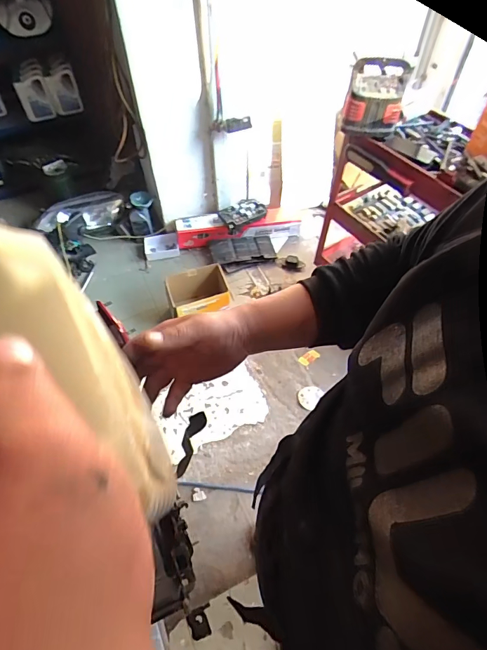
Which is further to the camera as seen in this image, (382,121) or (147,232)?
(147,232)

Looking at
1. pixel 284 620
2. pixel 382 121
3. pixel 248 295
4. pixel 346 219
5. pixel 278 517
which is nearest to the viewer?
pixel 284 620

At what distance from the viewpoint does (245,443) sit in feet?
5.156

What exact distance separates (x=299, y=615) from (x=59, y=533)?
28.7cm

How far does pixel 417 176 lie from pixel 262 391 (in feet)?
3.250

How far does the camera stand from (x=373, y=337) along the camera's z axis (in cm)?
32.6

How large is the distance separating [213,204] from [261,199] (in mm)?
316

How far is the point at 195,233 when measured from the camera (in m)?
2.093

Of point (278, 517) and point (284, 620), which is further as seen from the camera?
point (278, 517)

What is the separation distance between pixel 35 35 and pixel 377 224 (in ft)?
5.998

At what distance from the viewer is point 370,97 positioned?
1331 millimetres

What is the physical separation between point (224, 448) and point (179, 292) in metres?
0.763

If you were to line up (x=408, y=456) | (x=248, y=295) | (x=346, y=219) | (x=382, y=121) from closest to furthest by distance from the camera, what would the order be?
(x=408, y=456) < (x=382, y=121) < (x=346, y=219) < (x=248, y=295)

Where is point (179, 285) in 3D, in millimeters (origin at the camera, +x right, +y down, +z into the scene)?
(-305, -189, 1886)

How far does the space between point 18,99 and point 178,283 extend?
4.420 feet

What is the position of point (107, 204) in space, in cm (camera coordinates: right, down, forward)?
(-75.1, -66.3, 218.4)

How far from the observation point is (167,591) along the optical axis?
459mm

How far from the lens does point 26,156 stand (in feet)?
7.652

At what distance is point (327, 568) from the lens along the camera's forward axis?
31.6cm

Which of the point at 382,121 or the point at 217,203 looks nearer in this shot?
the point at 382,121

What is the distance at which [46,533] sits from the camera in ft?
0.312

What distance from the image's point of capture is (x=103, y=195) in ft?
7.129

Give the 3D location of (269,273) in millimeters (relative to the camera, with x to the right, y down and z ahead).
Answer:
(140, -275, 2112)
